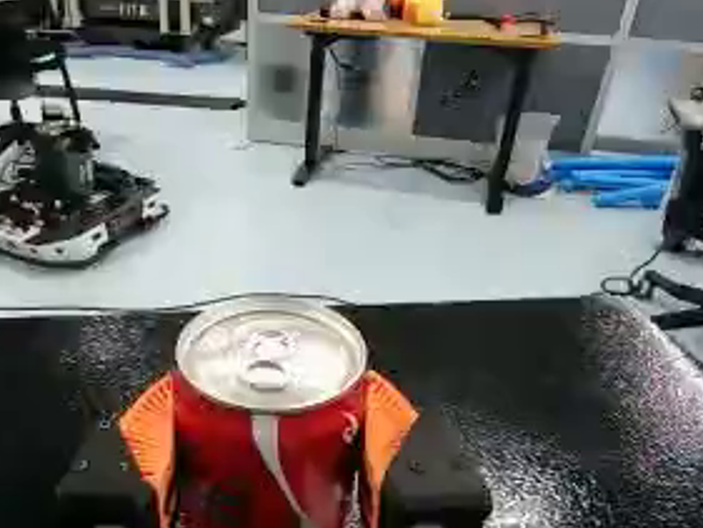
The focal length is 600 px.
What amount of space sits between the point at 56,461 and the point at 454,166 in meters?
3.009

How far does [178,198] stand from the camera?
253.4 centimetres

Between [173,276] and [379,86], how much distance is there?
1.585m

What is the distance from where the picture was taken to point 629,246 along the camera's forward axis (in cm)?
254.4

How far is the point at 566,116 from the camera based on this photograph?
121.00 inches

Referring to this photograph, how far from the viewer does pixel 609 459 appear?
11.60 inches

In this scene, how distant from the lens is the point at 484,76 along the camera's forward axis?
2.955 meters

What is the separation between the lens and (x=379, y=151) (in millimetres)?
3195

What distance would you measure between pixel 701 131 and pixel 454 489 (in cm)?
187.6

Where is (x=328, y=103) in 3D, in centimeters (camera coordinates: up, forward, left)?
(80.6, 310.0, 12.7)

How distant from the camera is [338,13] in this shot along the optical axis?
8.380 feet

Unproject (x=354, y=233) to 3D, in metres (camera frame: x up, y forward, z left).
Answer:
(0.112, 2.397, -0.001)

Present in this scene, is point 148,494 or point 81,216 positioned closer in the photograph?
point 148,494

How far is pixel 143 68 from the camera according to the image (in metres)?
4.627

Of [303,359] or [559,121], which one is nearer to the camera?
[303,359]

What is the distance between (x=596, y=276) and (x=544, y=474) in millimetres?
2145

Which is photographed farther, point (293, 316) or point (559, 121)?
point (559, 121)

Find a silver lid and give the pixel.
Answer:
(271, 359)
